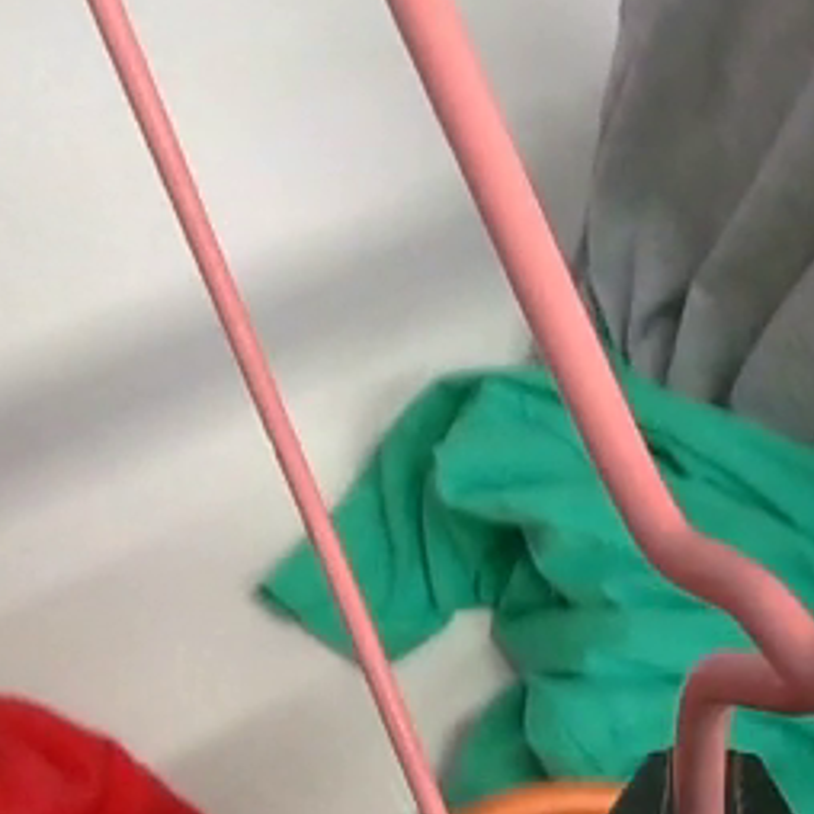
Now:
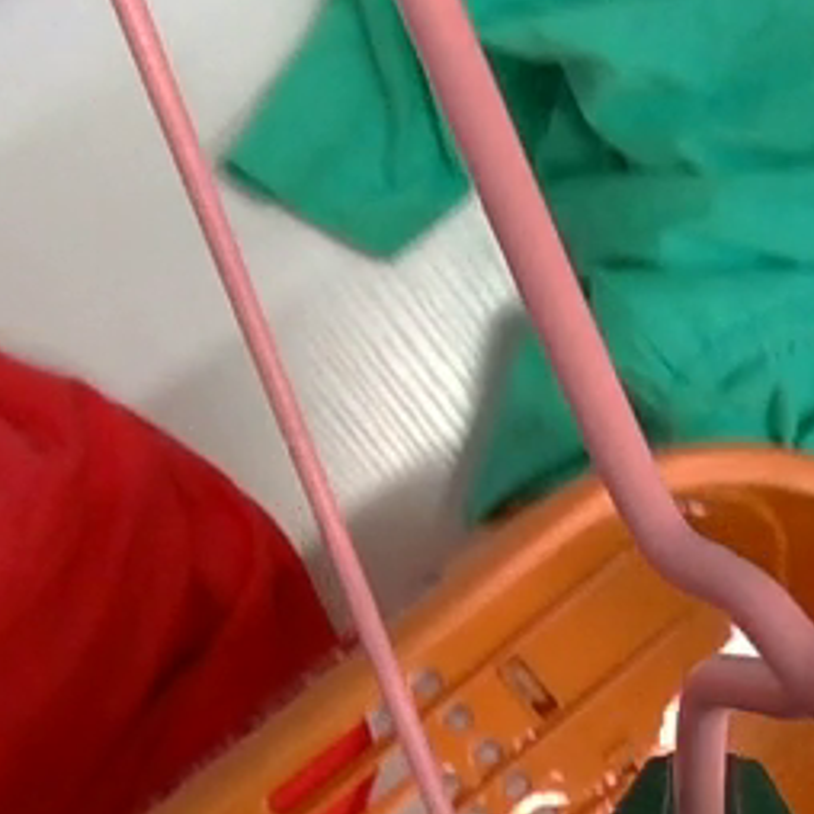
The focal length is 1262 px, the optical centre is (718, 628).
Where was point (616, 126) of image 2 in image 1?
[559, 573]
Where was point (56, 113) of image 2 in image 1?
[140, 547]
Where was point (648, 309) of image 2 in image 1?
[572, 709]
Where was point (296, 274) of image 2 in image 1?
[303, 675]
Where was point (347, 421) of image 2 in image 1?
[323, 794]
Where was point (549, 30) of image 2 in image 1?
[512, 501]
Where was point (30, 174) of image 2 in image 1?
[111, 588]
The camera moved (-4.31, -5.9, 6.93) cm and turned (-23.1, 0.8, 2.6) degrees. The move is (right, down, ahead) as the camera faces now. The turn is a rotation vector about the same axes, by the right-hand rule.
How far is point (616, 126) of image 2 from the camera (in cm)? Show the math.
In image 1: (559, 573)
Lens distortion: small
Without the rotation = (559, 573) rotated by (23.1, -0.8, -2.6) degrees = (508, 32)
Shift in x = 508 - 616 = -108 px
Pixels from centre = 508 - 718 = -210 px
Depth = (focal length * move right - pixels from centre * move ahead) / shift = (1262 * (-4.31) - (-210) * 6.93) / (-108) = (-5439.22 - (-1455.3)) / (-108) = -3983.92 / (-108) = 36.9 cm
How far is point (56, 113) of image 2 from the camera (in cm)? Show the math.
In image 1: (140, 547)
Lens distortion: too large to triangulate
Depth by eye ~ 37.4 cm
